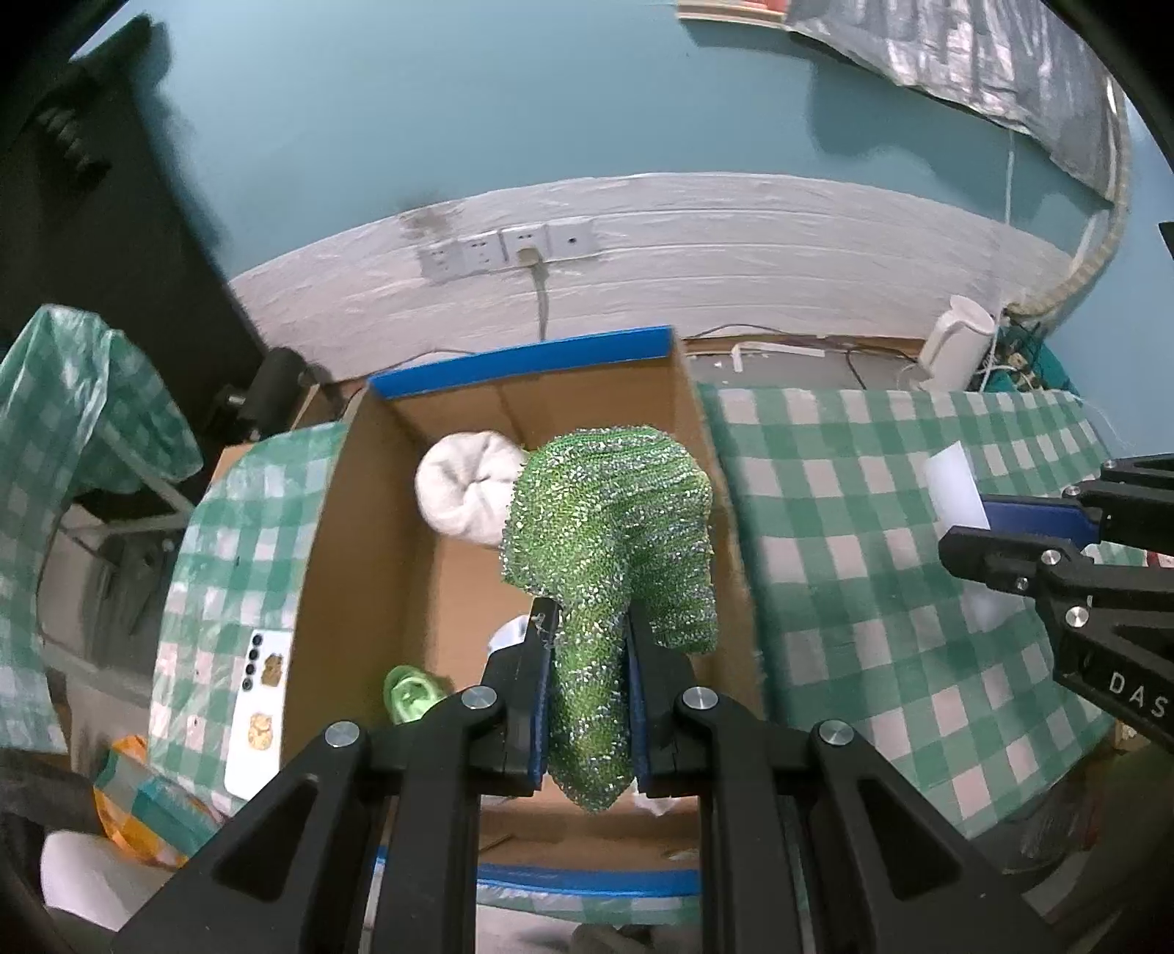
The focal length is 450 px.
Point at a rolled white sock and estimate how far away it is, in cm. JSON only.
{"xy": [469, 492], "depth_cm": 29.7}
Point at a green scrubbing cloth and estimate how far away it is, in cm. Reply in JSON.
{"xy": [609, 558], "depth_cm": 10.0}
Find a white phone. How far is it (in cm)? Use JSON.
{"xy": [257, 704], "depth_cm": 27.3}
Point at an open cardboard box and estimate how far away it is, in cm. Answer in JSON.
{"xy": [367, 514], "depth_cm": 28.4}
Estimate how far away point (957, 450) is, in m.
0.118
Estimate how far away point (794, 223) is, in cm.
66.2
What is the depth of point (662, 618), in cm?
12.9
